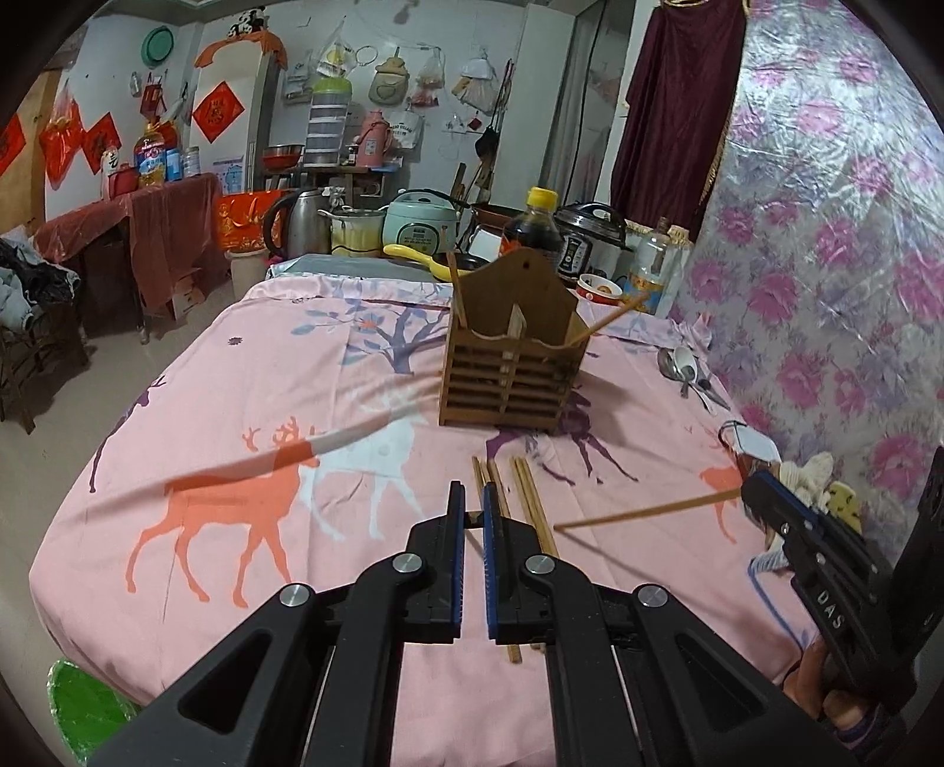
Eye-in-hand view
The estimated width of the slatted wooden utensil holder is 14.6 cm.
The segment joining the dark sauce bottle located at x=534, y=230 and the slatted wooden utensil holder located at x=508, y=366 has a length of 15.9 cm.
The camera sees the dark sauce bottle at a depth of 37.3 cm.
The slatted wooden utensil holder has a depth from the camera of 38.1 cm.
